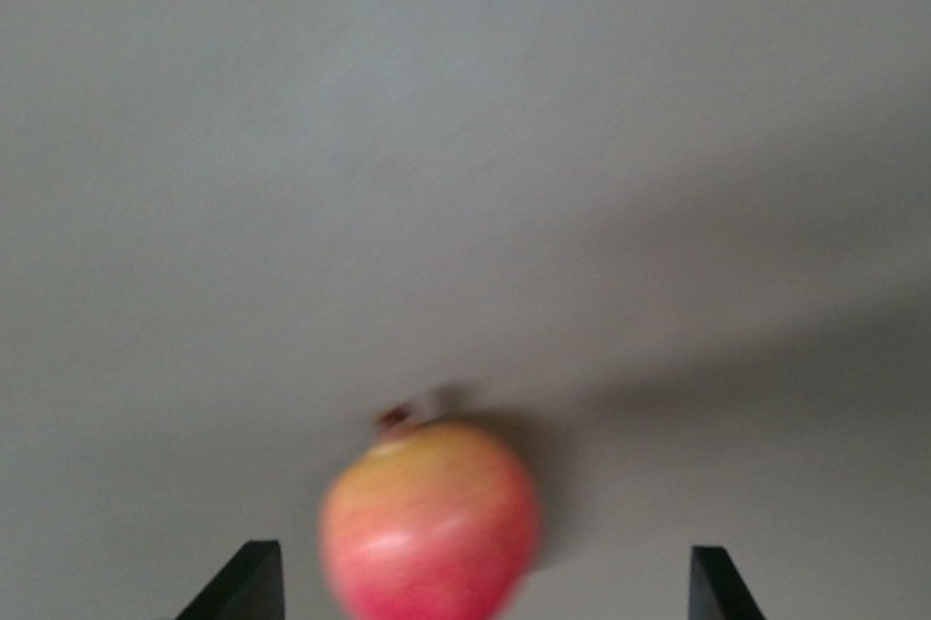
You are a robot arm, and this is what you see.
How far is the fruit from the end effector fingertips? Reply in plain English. Roughly 0.062 m.
